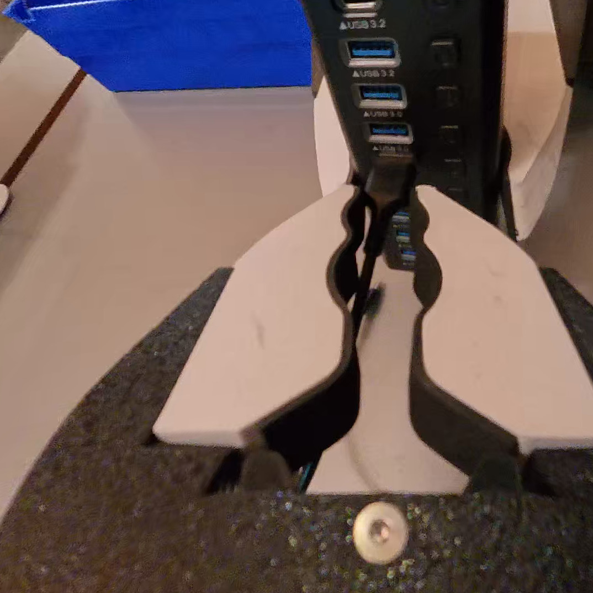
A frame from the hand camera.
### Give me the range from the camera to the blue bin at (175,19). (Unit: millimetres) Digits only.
336

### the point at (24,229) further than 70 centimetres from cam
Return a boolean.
false

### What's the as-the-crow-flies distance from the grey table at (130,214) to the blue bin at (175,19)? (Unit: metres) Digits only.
0.159

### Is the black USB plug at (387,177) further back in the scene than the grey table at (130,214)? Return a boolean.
false

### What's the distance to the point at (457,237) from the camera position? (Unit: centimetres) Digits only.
9.6

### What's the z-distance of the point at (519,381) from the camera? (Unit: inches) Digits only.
2.6

